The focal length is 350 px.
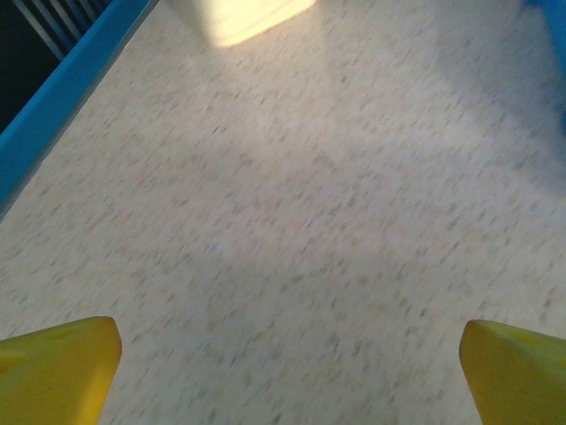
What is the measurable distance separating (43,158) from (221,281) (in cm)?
19.0

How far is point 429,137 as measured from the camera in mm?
213

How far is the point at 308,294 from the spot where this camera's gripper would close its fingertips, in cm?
8.0

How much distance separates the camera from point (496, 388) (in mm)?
78

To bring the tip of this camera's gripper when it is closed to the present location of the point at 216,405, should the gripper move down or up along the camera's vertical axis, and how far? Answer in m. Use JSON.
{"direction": "down", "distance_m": 0.051}

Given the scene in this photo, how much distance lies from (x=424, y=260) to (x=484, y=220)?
0.04 metres

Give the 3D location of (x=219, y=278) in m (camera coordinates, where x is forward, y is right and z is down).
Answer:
(0.185, -0.034, 0.036)

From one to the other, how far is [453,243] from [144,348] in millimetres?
164

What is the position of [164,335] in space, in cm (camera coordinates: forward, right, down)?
(17.3, -5.9, 6.2)

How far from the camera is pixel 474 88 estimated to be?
0.23 metres

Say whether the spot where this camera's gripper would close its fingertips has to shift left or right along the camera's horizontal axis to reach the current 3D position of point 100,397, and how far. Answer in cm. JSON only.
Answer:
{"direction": "left", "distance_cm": 4.8}

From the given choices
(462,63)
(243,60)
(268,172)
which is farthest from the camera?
(243,60)

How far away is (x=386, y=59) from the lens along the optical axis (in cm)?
25.9

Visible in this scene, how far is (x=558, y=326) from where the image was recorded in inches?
5.73

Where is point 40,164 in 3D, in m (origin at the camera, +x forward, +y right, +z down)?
(0.262, -0.187, -0.037)

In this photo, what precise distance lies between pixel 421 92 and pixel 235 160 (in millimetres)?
135

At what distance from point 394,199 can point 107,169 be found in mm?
197

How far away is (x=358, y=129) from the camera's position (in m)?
0.23

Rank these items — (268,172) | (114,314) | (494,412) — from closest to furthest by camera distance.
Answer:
(494,412), (114,314), (268,172)

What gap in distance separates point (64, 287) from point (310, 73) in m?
0.22

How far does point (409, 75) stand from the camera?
0.25m

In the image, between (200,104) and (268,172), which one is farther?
(200,104)

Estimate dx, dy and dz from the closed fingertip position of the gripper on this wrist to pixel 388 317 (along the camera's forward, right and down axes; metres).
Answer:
(0.066, 0.048, 0.015)

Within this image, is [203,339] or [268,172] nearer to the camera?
[203,339]

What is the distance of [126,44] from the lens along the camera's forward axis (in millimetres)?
343

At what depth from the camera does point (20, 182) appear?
0.25 m
